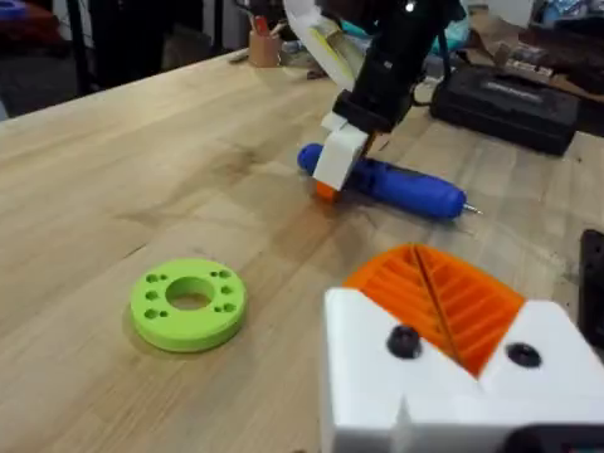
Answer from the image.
black case pixel: (502, 101)
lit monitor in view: No
